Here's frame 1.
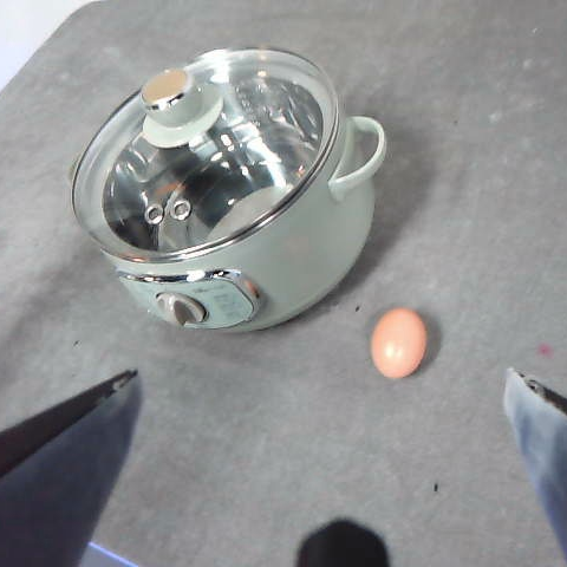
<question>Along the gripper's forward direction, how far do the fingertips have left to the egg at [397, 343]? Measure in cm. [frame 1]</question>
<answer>24.5 cm</answer>
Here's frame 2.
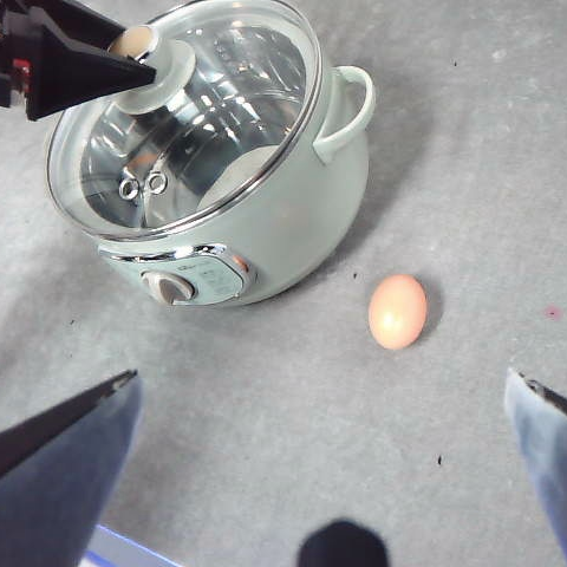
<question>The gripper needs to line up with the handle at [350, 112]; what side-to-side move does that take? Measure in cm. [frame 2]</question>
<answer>right by 1.1 cm</answer>
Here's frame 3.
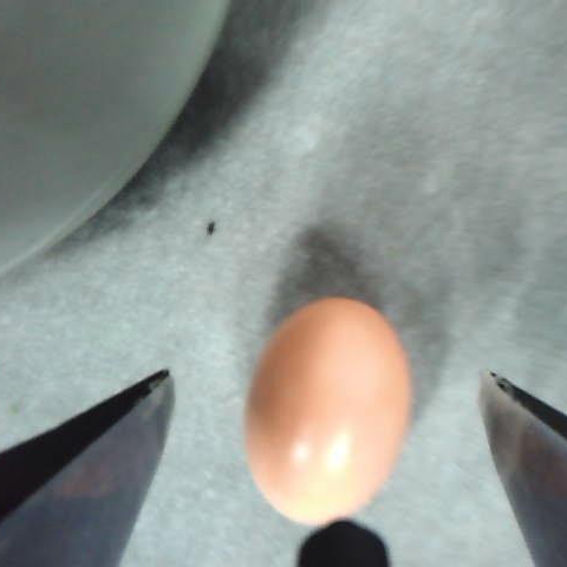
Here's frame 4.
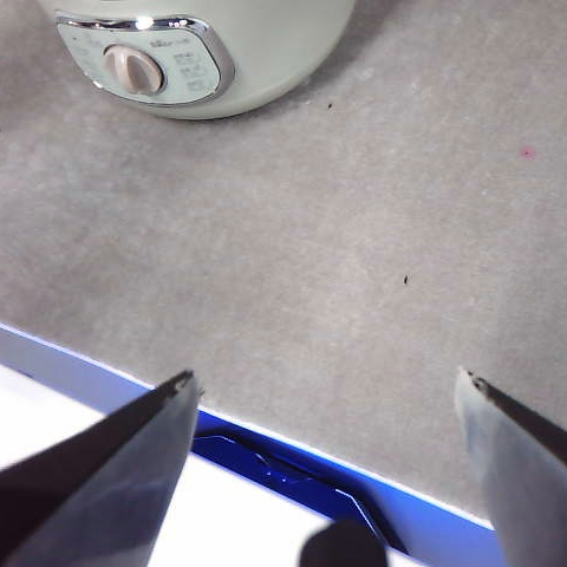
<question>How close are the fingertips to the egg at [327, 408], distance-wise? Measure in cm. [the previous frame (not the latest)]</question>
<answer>0.9 cm</answer>
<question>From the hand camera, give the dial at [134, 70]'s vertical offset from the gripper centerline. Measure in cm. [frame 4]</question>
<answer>up by 7.5 cm</answer>
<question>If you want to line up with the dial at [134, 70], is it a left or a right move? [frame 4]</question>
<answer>left</answer>
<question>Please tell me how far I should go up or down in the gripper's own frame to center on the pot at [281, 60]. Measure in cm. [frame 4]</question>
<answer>up by 8.2 cm</answer>
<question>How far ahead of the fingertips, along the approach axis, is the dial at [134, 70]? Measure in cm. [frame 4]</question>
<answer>26.0 cm</answer>
